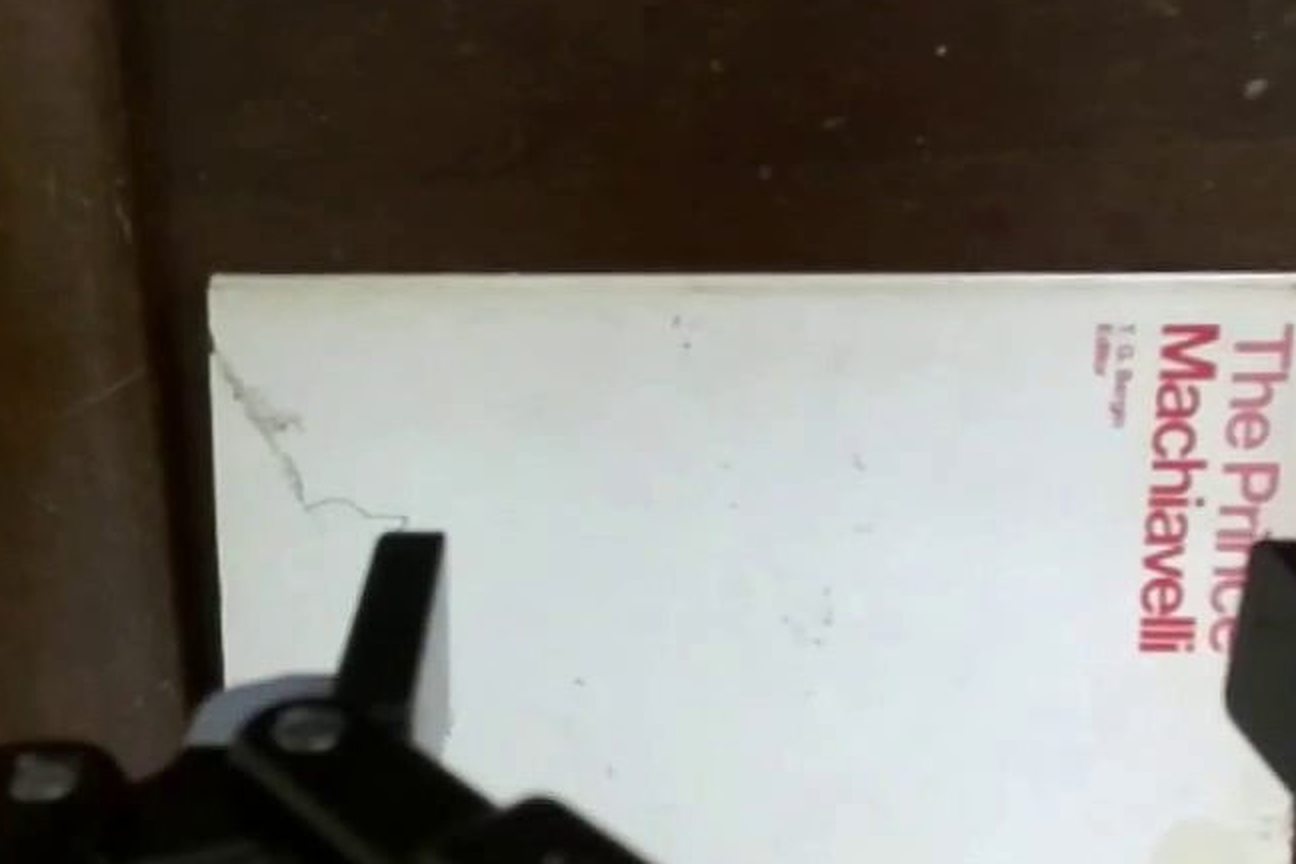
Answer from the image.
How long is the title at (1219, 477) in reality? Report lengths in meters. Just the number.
0.055
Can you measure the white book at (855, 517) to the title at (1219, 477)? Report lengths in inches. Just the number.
2.5
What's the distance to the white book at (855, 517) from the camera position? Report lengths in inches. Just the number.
10.2
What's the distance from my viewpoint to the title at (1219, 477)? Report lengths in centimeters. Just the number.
25.5
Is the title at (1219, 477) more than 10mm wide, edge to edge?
Yes.
